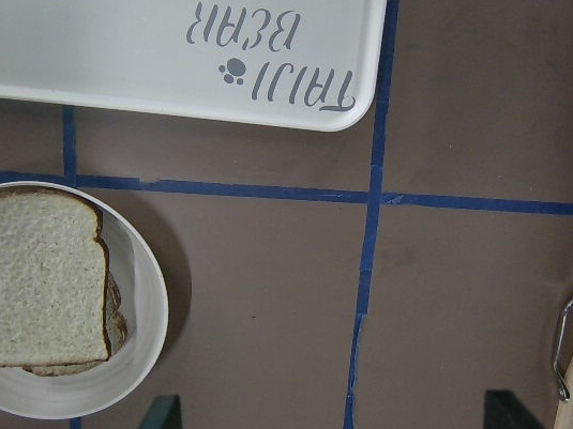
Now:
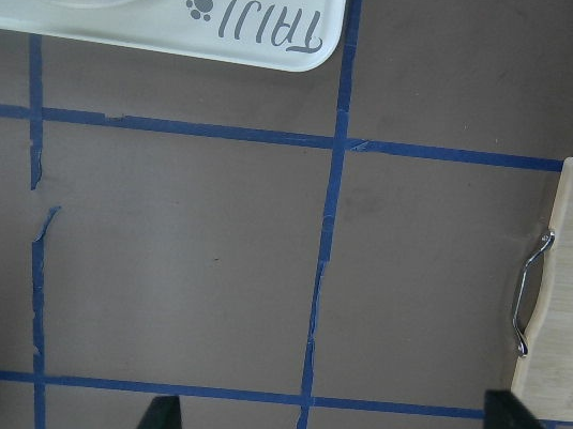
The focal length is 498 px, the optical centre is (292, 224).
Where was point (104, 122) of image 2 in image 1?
[139, 187]
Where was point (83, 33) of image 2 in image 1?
[116, 101]
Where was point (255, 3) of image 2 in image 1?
[288, 66]
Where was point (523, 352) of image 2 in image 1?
[565, 396]
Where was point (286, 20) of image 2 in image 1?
[319, 81]
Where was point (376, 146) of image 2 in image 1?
[411, 199]
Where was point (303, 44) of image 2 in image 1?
[336, 103]
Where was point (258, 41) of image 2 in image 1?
[291, 102]
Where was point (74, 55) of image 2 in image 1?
[108, 122]
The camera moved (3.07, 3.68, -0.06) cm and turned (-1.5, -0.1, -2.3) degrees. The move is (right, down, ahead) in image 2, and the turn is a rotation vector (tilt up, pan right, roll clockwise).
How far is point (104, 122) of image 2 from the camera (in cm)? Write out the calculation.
Match in image 1: (139, 187)
Lens distortion: small
With the camera's turn undone = (139, 187) rotated by (1.5, 0.1, 2.3) degrees = (141, 168)
Disparity in y = 168 - 122 = 46 px
Pixels from centre = 168 - 224 = -56 px
Depth = (focal length * move down - pixels from centre * move ahead) / disparity = (498 * 3.68 - (-56) * (-0.06)) / 46 = (1832.64 - 3.36) / 46 = 1829.28 / 46 = 39.8 cm
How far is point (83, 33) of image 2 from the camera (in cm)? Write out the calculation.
Match in image 1: (116, 101)
Lens distortion: small
With the camera's turn undone = (116, 101) rotated by (1.5, 0.1, 2.3) degrees = (121, 80)
Disparity in y = 80 - 33 = 47 px
Pixels from centre = 80 - 224 = -144 px
Depth = (focal length * move down - pixels from centre * move ahead) / disparity = (498 * 3.68 - (-144) * (-0.06)) / 47 = (1832.64 - 8.64) / 47 = 1824 / 47 = 38.8 cm
